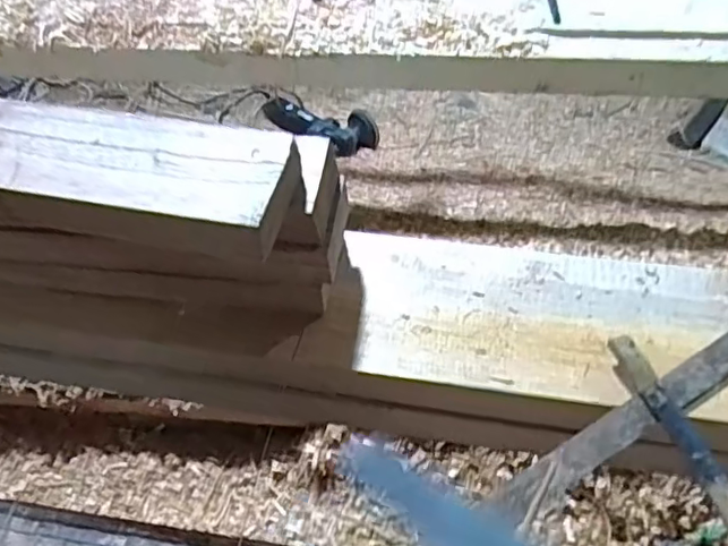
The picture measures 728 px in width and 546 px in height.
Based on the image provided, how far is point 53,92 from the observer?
68.33 inches

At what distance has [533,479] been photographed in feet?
1.142

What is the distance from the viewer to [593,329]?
408mm

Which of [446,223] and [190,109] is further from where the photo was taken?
[190,109]

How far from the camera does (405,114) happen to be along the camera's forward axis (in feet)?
5.008

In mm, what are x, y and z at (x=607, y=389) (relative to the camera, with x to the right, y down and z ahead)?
(145, 69, 382)

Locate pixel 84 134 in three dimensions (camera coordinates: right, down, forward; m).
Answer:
(-0.163, -0.081, 0.368)

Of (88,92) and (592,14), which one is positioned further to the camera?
(88,92)

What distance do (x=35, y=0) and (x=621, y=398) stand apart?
819mm

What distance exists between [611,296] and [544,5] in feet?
1.401

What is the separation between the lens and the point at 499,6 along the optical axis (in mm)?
716

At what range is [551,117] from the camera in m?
1.477

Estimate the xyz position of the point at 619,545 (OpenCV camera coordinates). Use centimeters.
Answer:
(27.1, 28.8, 67.8)

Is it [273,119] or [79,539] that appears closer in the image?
[79,539]

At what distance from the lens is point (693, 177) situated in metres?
1.330

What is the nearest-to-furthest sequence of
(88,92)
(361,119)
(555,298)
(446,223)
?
(555,298), (446,223), (361,119), (88,92)

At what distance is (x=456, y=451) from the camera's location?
69.2cm

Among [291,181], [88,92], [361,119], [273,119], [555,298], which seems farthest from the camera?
[88,92]

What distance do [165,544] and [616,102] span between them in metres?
1.459

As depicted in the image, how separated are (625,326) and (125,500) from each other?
24.34 inches

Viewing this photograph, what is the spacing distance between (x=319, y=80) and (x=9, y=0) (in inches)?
35.02

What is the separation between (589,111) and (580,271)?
1177mm

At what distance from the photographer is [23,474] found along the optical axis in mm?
788
